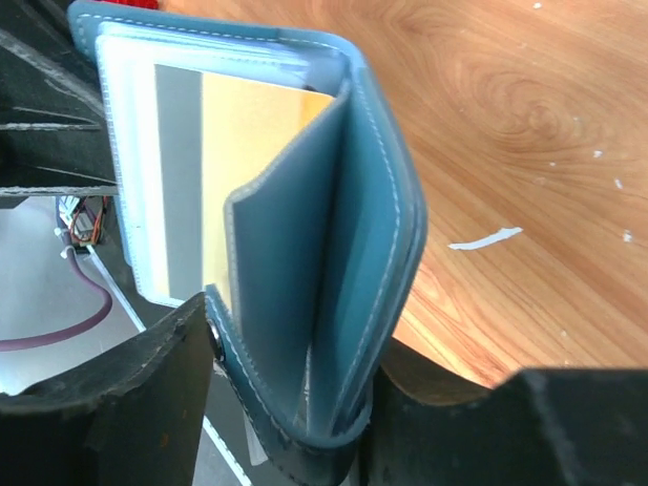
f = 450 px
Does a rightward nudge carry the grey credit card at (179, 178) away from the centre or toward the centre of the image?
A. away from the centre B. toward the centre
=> B
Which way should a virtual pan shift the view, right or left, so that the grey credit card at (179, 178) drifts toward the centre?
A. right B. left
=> B
